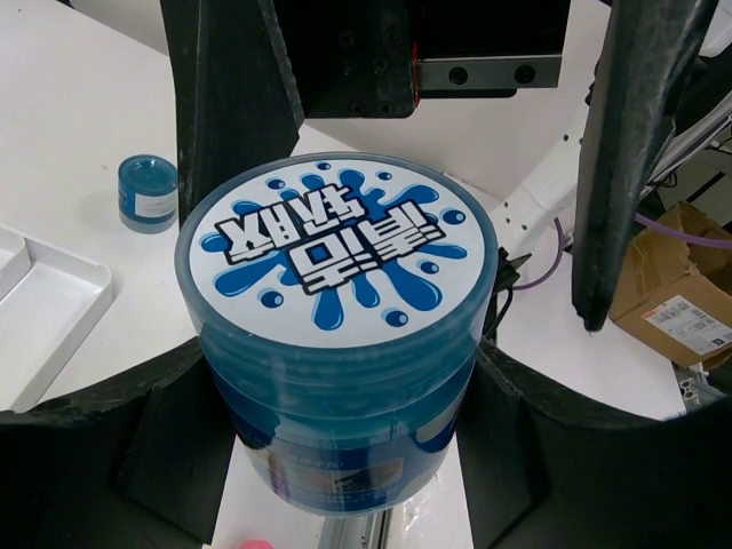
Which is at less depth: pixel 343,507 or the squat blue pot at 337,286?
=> the squat blue pot at 337,286
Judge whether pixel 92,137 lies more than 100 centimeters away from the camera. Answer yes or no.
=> no
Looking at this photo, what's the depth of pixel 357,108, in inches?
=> roughly 6.1 inches
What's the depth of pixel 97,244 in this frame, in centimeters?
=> roughly 50.8 centimeters
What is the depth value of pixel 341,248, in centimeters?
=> roughly 8.7 centimeters
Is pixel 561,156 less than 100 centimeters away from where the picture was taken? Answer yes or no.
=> yes
